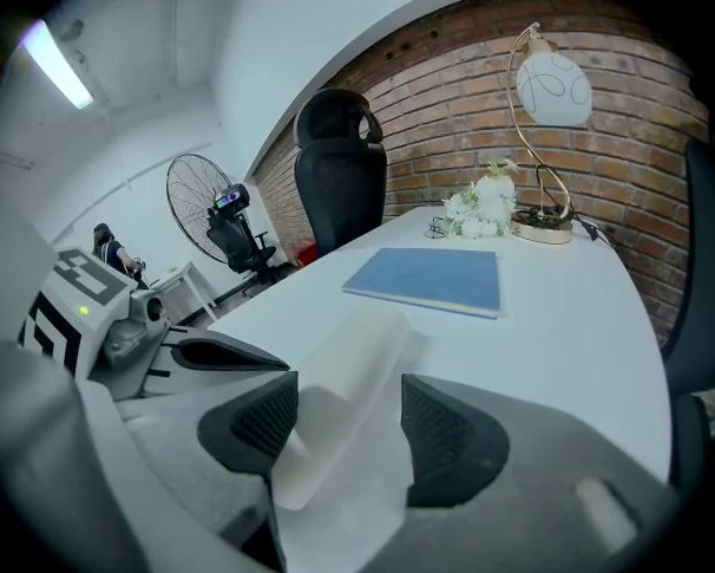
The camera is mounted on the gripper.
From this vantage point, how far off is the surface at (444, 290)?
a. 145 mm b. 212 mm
b

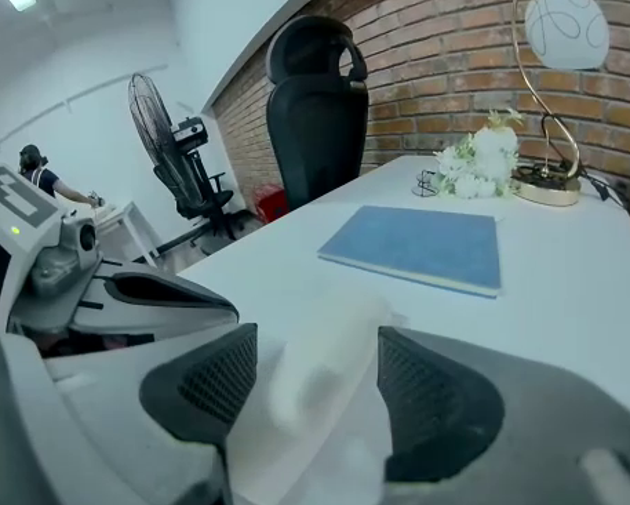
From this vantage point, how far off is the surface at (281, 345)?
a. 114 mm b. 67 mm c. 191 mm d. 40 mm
c

